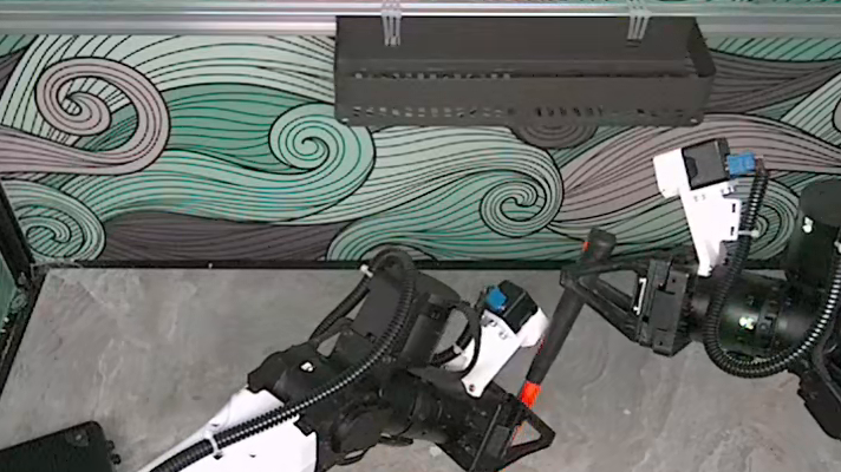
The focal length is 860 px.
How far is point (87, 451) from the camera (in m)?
0.967
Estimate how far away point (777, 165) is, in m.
1.139
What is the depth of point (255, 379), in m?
0.577
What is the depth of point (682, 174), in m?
0.595
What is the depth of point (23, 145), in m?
1.125
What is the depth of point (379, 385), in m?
0.609
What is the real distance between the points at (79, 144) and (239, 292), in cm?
28.5
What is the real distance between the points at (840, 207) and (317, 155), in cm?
74.7
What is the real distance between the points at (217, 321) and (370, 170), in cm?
29.1
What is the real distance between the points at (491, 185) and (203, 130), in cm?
39.3
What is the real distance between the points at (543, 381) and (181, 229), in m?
0.710
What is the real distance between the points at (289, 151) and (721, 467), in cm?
67.4
